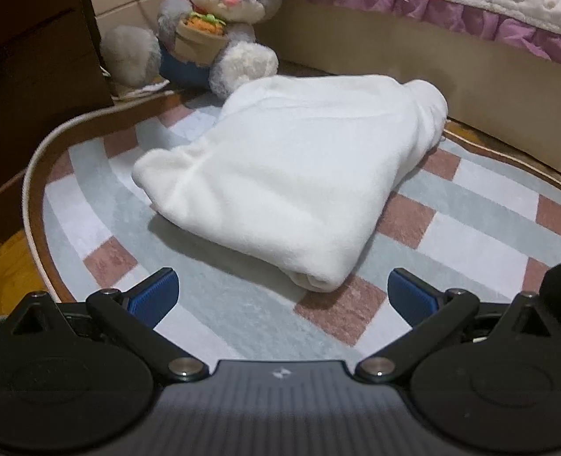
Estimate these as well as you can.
### i need the depth for the point at (x=229, y=200)
Give it in centimeters.
about 32.1 cm

### From this vantage point, how far off is the point at (x=460, y=321)? Give it in centimeters.
about 7.7 cm

### Can you tell how much farther the camera is from the point at (x=167, y=111) than from the point at (x=44, y=320)? Give it in centimeters.
about 48.7 cm

